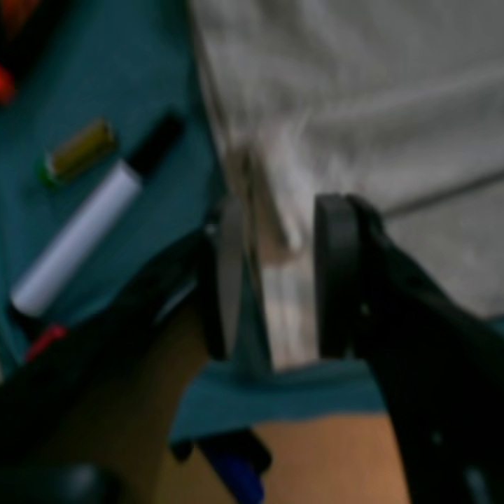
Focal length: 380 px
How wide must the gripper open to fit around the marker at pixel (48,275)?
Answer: approx. 2.0 cm
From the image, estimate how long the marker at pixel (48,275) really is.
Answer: approx. 14.4 cm
